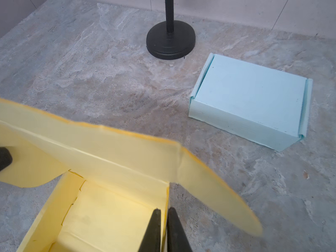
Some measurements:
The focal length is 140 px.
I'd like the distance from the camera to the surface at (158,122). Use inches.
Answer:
10.1 inches
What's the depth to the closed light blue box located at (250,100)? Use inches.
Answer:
8.6 inches
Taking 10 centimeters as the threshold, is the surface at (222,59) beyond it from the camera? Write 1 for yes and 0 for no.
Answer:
1
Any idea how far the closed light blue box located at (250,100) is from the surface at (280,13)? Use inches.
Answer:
11.1 inches
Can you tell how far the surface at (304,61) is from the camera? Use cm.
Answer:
30.7 centimeters
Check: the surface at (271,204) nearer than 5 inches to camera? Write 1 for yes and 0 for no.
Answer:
0
